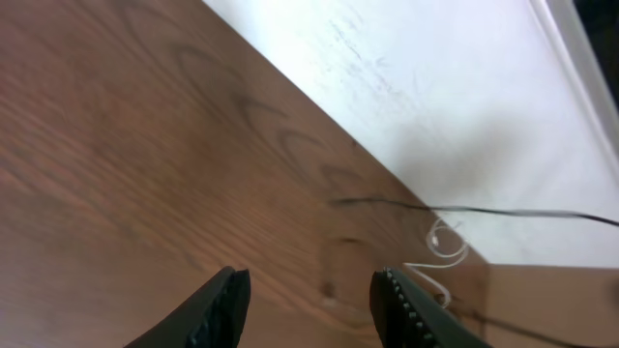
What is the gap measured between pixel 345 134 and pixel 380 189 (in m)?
0.145

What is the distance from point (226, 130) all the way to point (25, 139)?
0.743 feet

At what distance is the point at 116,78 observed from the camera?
15.15 inches

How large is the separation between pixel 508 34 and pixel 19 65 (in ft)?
1.817

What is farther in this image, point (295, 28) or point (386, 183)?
point (386, 183)

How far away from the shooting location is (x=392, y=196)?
0.701m

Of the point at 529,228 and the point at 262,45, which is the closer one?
the point at 262,45

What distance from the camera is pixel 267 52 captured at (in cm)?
53.0

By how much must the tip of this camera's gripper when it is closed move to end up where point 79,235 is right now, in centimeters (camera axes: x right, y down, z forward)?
(-24.9, 3.2, 23.9)

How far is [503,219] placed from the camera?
28.84 inches

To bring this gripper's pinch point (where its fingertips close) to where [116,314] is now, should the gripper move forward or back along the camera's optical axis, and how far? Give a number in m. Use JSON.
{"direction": "forward", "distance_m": 0.248}

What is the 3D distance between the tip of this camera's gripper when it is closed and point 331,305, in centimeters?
48.3

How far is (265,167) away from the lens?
50.1 centimetres

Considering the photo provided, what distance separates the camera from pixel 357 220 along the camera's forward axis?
2.019 feet

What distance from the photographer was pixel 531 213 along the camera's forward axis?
2.216 feet

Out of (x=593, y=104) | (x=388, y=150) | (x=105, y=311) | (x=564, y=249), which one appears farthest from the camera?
(x=564, y=249)

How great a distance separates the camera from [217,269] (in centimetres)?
42.3

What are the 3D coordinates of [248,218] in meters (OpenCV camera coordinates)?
(-0.095, 0.066, 0.466)

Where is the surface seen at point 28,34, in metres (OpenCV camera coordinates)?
(-0.307, -0.152, 0.337)

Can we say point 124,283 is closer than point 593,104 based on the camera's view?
Yes

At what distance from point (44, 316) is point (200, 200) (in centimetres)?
19.4

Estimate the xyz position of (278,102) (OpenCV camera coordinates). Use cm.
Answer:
(-5.8, -12.3, 54.0)

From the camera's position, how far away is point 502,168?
1.926ft

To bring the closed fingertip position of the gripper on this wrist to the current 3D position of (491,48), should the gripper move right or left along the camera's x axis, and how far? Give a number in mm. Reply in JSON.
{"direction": "right", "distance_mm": 234}

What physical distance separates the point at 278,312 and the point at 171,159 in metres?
0.270

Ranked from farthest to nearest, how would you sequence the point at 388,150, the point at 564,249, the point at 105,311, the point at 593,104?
the point at 564,249 → the point at 388,150 → the point at 593,104 → the point at 105,311

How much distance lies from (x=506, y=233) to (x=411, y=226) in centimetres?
26.5
